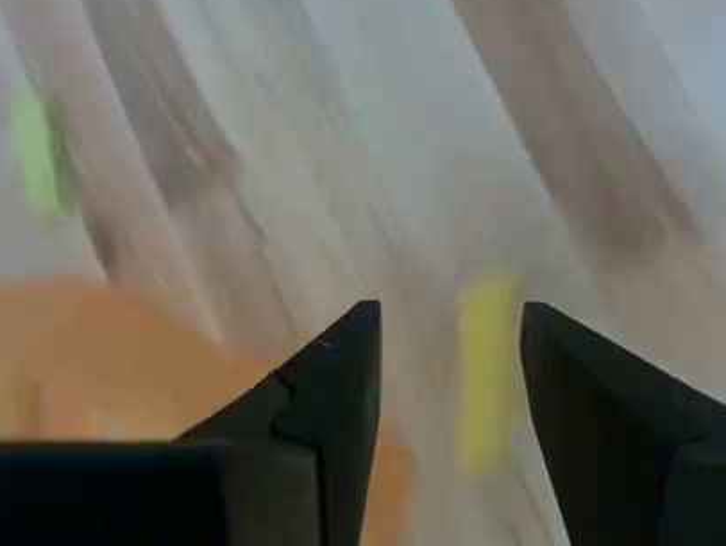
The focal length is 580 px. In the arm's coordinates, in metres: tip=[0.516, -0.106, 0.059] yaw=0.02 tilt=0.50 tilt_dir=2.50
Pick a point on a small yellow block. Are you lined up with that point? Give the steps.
Small yellow block: at (485, 369)
Spot straight below the gripper: (519, 280)
Error right in the image ≈ -0.010 m
Error up in the image ≈ -0.027 m
Image right, in the arm's axes = (cos(yaw), sin(yaw)) = (cos(0.02), sin(0.02)) = (1.000, 0.020)
Image up, in the arm's axes = (-sin(yaw), cos(yaw)) = (-0.020, 1.000)
Move = error right × image right + error up × image up = -0.010 × (1.000, 0.020) + (-0.027) × (-0.020, 1.000) = (-0.009, -0.027) m
New position = tip + move = (0.516, -0.106) + (-0.009, -0.027) = (0.507, -0.133) m
Length of the move = √((-0.009)² + (-0.027)²) = 0.028 m
Lined up (within 0.02 m)? 0.028 ≥ 0.02, so no
